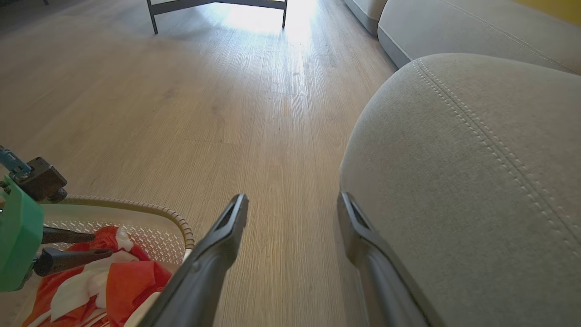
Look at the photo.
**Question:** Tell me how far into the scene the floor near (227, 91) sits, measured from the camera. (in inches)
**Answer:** About 31.2 in from the camera.

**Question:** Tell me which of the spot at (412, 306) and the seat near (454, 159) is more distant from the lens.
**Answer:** Farther: the seat near (454, 159)

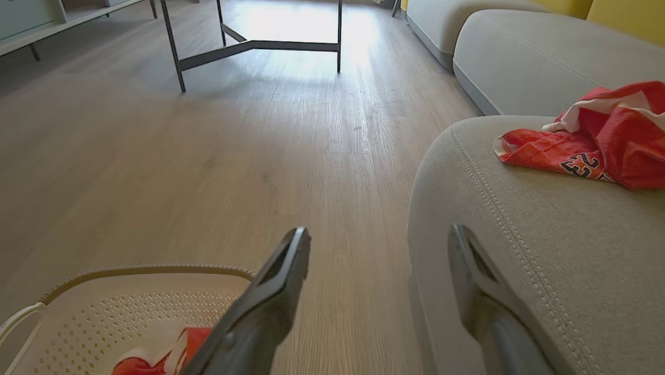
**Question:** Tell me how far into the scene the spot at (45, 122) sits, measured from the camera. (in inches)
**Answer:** About 48.3 in from the camera.

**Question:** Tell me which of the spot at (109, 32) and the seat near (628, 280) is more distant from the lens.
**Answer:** Farther: the spot at (109, 32)

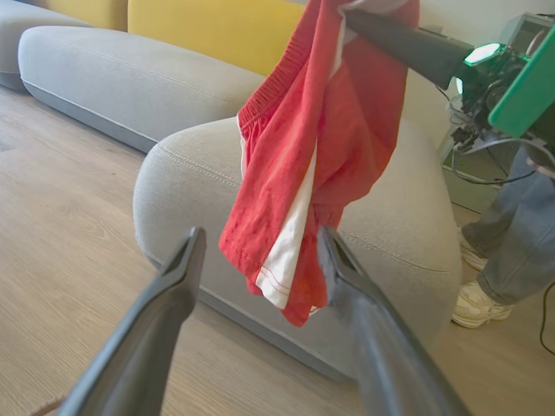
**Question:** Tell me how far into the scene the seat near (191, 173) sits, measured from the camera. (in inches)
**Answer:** About 17.9 in from the camera.

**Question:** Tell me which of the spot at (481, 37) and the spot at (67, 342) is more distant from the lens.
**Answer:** Farther: the spot at (481, 37)

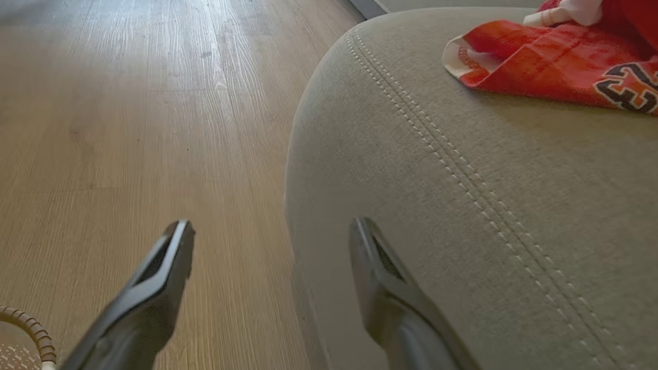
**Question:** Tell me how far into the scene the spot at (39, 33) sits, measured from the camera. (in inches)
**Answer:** About 36.2 in from the camera.

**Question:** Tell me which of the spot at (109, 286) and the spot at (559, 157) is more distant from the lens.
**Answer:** Farther: the spot at (109, 286)

